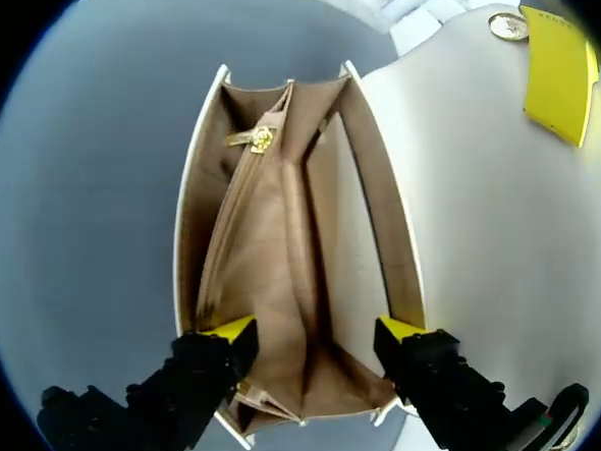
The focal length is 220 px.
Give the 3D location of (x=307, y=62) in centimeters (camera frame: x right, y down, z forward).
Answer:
(0.4, -22.8, 24.0)

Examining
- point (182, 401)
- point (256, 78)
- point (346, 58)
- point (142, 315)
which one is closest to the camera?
point (182, 401)

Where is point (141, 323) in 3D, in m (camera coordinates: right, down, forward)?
(-0.136, 0.078, 0.132)

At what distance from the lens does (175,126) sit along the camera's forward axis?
164 mm

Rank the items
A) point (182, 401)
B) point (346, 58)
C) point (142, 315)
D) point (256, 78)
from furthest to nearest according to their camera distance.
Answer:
point (346, 58)
point (256, 78)
point (142, 315)
point (182, 401)

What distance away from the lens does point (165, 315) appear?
14.3 centimetres

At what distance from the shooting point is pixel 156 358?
131 millimetres

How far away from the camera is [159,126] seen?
0.156 m

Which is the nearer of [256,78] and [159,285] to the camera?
[159,285]

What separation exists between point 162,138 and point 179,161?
0.102 ft

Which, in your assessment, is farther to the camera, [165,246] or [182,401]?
[165,246]

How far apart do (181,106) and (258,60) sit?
0.114 m

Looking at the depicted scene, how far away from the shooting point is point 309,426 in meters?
0.176

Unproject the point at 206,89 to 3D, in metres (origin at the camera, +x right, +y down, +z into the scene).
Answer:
(-0.100, -0.143, 0.178)

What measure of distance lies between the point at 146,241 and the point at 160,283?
0.036 metres

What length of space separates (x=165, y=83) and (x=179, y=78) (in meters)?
0.016

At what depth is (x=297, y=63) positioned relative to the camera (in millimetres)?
233

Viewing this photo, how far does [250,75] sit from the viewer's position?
0.201m

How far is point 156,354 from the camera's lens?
13.2 centimetres

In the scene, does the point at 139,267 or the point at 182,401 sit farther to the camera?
the point at 139,267

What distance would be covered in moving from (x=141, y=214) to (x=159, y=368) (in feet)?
0.438

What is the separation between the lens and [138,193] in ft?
0.476
